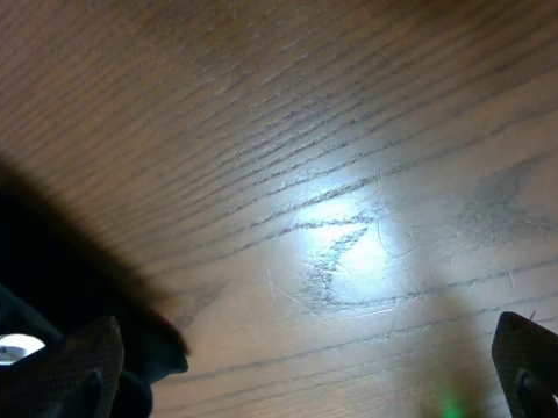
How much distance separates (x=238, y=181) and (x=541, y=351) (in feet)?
0.428

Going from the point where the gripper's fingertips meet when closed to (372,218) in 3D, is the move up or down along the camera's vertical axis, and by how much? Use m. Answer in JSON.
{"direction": "up", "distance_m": 0.030}

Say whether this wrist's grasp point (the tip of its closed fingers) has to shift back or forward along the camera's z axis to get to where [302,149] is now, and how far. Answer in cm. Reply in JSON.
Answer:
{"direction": "forward", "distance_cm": 6.6}

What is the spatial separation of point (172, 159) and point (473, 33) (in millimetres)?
132

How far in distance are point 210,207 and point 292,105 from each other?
0.063 m

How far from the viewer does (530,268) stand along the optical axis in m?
0.168

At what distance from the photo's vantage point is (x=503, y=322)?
8.7 centimetres

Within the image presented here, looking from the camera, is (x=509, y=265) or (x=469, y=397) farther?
(x=469, y=397)

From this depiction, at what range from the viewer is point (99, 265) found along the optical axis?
0.697 ft

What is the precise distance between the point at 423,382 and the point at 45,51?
0.251 m

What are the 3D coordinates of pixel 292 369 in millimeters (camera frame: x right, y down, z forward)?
(8, 97, 227)

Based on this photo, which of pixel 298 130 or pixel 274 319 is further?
pixel 274 319

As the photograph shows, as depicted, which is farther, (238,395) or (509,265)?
(238,395)

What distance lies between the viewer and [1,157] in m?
0.189

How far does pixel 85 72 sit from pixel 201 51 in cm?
5.2

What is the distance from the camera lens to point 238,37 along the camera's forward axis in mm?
144

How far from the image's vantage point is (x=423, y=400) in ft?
0.727

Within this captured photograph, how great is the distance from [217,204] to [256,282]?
48 mm

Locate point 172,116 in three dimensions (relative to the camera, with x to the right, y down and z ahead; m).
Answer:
(-0.045, -0.039, 0.164)

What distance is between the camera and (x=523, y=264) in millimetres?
168

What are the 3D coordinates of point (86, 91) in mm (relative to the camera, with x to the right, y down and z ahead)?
(-82, -50, 165)

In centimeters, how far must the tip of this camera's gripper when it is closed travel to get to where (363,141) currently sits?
9.1

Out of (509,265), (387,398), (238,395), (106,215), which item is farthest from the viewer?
(238,395)

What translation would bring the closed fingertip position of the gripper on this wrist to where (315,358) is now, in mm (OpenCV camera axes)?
(15, 53, 125)

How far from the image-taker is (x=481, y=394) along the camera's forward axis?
21.2 centimetres

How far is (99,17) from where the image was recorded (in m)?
0.150

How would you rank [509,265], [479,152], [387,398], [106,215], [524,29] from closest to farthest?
[524,29] → [479,152] → [509,265] → [106,215] → [387,398]
